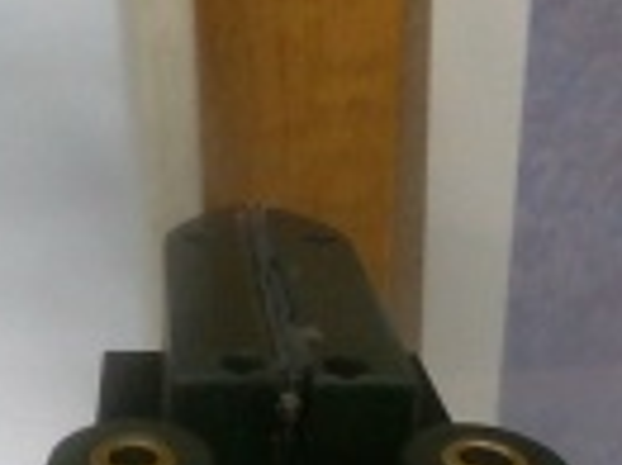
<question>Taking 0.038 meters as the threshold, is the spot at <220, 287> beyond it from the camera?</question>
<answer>yes</answer>
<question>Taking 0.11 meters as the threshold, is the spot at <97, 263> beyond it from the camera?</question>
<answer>yes</answer>
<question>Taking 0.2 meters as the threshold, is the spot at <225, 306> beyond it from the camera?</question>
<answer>no</answer>
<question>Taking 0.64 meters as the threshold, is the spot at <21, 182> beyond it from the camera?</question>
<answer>no</answer>
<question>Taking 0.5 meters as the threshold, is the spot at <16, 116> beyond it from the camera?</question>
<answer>no</answer>
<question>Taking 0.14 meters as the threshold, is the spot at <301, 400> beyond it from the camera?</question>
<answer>no</answer>
